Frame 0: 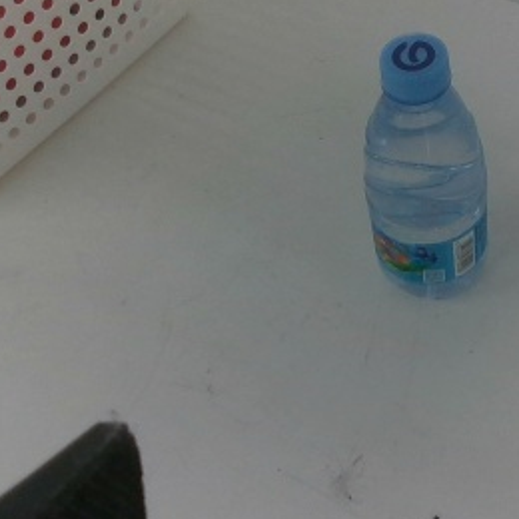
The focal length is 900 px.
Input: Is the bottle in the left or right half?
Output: Right.
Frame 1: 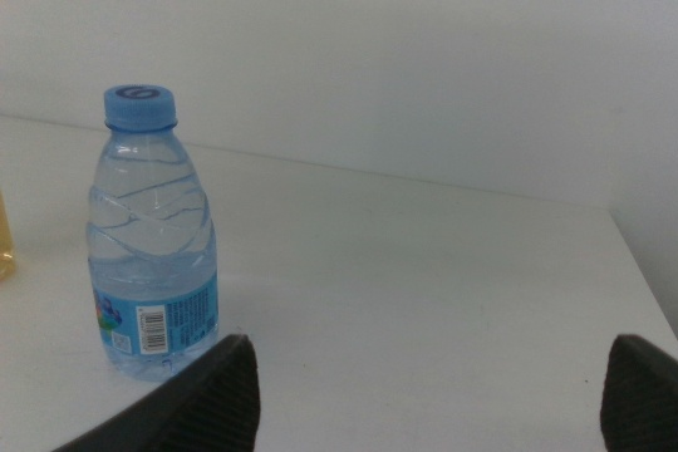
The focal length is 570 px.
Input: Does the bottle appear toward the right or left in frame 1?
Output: Left.
